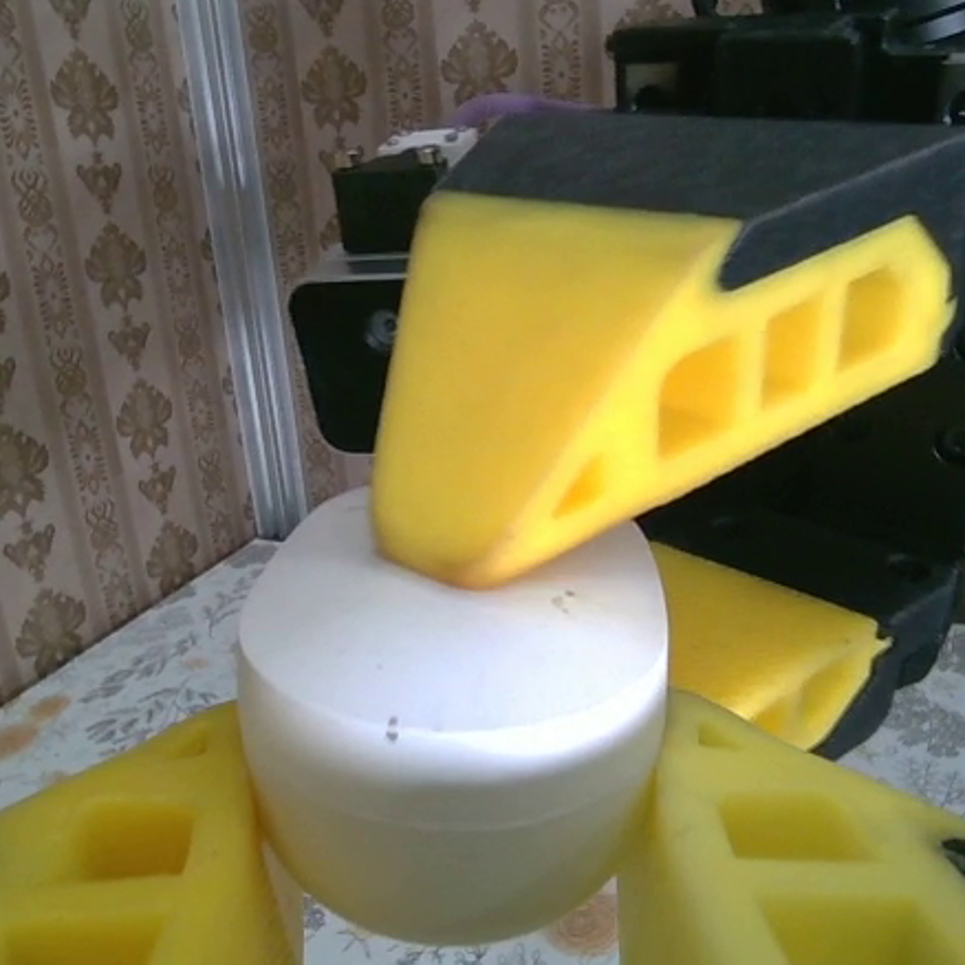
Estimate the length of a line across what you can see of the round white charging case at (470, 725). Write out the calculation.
Physical size ≈ 3.5 cm
Edge pixels: (240, 697), (657, 749)
Apparent size = sqrt((657 - 240)^2 + (749 - 697)^2) = 420 px
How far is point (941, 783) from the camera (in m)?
0.472
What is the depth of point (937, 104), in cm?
11.4
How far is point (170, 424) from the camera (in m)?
0.797
